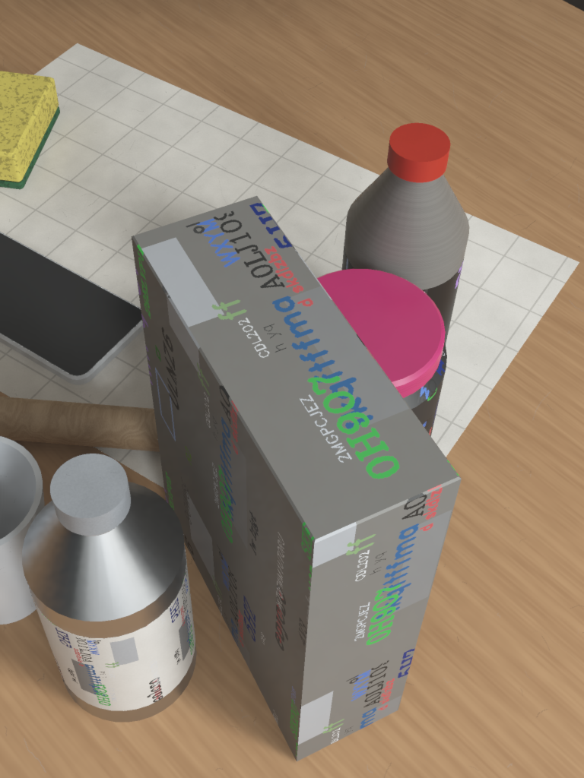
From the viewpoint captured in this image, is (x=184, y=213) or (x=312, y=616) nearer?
(x=312, y=616)

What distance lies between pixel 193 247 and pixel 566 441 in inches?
11.84

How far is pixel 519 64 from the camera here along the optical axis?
2.821 feet

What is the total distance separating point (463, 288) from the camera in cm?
70.2

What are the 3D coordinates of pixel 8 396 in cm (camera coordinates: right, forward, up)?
(-17.1, 63.7, -0.5)

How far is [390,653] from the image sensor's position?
0.455 m

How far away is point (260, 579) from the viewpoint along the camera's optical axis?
0.434m

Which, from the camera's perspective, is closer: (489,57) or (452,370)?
(452,370)

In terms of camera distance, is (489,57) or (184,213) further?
(489,57)

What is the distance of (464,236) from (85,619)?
0.903 feet

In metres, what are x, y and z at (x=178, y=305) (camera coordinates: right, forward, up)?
(-0.043, 0.403, 0.032)

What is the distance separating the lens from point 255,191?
2.484 ft

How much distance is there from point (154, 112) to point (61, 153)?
82mm

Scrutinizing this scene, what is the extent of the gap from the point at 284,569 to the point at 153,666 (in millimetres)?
121

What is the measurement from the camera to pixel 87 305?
0.674m

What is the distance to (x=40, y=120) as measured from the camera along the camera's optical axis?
0.766m

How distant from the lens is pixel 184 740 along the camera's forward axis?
0.511m

